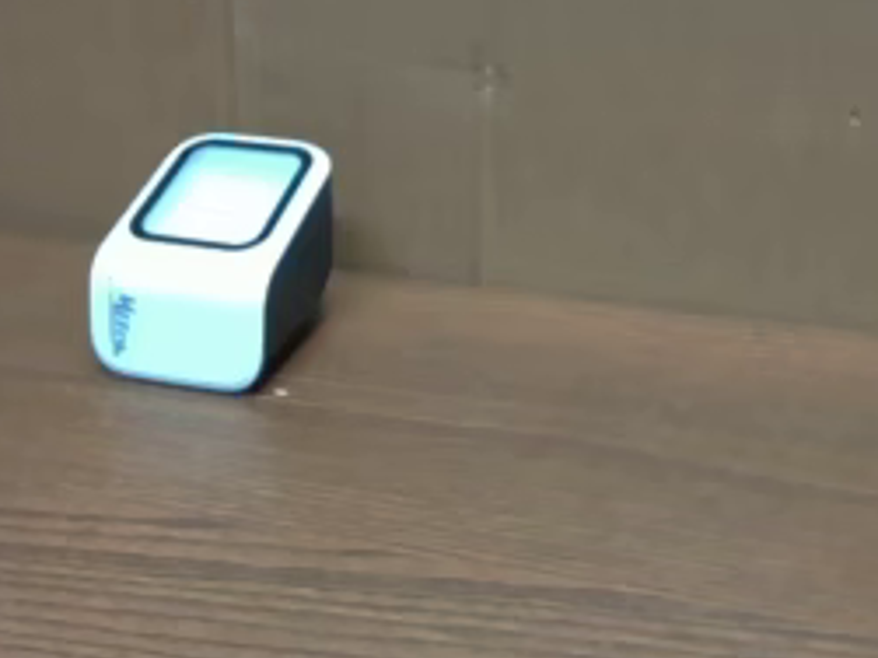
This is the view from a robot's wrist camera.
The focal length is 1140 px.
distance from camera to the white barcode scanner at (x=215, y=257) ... 52 cm.
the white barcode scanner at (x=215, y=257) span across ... 11 cm.
